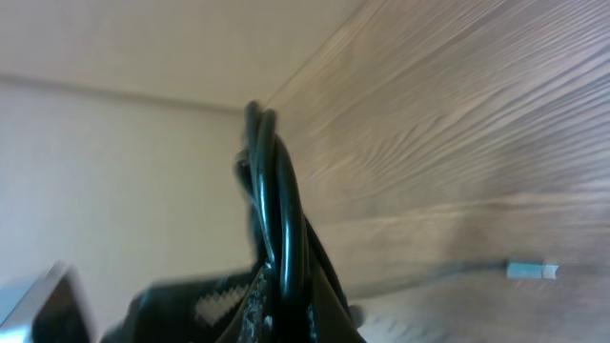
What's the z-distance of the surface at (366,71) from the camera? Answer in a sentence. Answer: The range from the camera to the surface at (366,71) is 54.6 cm.
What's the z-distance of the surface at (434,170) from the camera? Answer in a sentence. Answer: The range from the camera to the surface at (434,170) is 42.7 cm.
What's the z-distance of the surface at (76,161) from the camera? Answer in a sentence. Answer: The range from the camera to the surface at (76,161) is 75.6 cm.
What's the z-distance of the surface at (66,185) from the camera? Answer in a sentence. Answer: The range from the camera to the surface at (66,185) is 73.2 cm.
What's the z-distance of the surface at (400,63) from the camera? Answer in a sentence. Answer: The range from the camera to the surface at (400,63) is 47.9 cm.
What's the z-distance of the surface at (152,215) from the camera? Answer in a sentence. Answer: The range from the camera to the surface at (152,215) is 81.3 cm.
